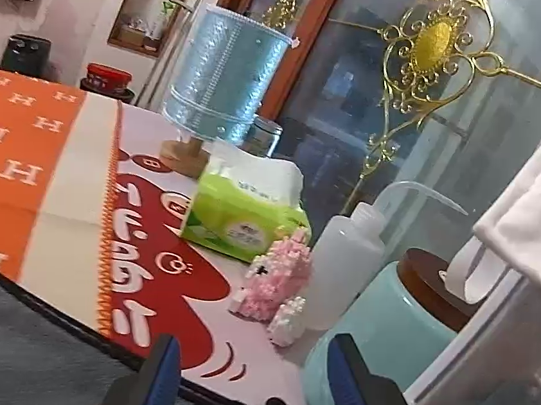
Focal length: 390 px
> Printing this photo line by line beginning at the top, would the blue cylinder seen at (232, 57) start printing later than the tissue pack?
no
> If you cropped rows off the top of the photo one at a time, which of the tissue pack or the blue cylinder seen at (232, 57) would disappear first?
the blue cylinder
